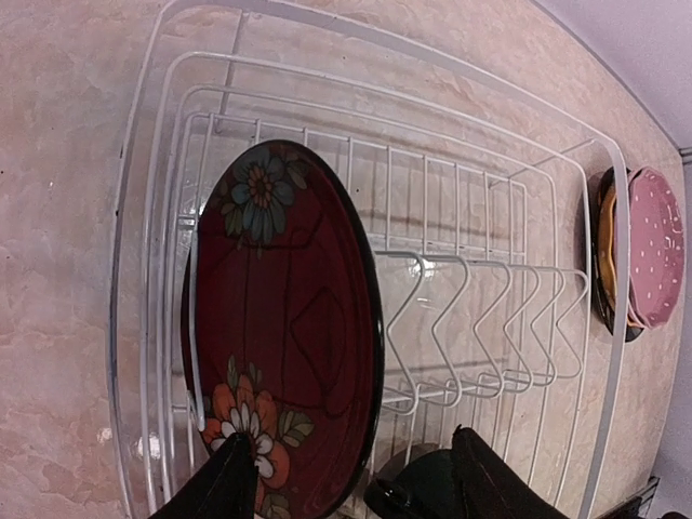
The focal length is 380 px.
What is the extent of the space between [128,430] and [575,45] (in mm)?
656

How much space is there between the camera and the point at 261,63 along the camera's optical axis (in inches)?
9.39

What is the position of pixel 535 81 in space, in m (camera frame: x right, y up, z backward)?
(0.212, 0.201, -0.362)

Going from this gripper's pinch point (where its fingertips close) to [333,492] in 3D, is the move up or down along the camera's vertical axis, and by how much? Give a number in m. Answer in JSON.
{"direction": "down", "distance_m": 0.023}

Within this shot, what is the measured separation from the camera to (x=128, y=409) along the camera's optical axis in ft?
0.655

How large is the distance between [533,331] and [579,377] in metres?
0.117

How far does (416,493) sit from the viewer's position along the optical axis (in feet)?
0.713

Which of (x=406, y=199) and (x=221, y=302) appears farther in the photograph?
(x=406, y=199)

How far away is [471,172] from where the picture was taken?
1.023ft

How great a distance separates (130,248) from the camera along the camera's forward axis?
0.206 metres

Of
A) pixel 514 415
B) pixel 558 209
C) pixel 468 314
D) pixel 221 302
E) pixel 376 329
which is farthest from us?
pixel 558 209

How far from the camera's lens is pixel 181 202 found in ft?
0.721

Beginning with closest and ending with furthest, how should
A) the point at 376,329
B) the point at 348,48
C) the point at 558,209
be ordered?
the point at 376,329, the point at 348,48, the point at 558,209

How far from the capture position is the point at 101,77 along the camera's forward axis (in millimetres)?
196

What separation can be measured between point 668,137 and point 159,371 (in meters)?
0.919

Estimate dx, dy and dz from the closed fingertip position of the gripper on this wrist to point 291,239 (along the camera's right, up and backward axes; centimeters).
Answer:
(-2.1, 5.8, -3.8)

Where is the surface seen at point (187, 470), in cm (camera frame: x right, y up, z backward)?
(-10.6, -13.9, -21.1)

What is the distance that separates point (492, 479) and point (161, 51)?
11.25 inches

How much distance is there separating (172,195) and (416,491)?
0.248 metres

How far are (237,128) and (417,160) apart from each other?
0.457 feet

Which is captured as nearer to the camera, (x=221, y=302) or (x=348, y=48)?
(x=221, y=302)

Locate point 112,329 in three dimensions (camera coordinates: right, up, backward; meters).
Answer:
(-0.142, -0.042, -0.199)

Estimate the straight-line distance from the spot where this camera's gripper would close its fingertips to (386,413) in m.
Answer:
0.192

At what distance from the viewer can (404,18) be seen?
29.3 centimetres

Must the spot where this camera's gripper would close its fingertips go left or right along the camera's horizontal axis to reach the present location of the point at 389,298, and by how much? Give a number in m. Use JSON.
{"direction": "right", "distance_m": 0.030}

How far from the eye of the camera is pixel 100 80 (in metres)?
0.196

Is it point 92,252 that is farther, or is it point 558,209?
point 558,209
